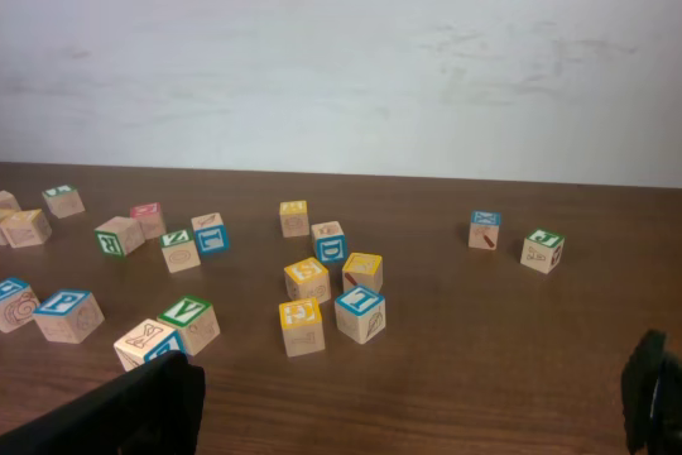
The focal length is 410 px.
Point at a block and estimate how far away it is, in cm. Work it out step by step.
Position in the image: (68, 316)
Edges: (54, 294), (83, 338)
Size in the image = sqrt((83 - 54)**2 + (338 - 294)**2) = 53 px
True size ~ 4.5 cm
Distance from the camera = focal length * true size / size in the image = 410 * 4.5 / 53 = 34.8 cm
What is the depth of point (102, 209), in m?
0.55
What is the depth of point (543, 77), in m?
0.54
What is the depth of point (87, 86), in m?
0.62
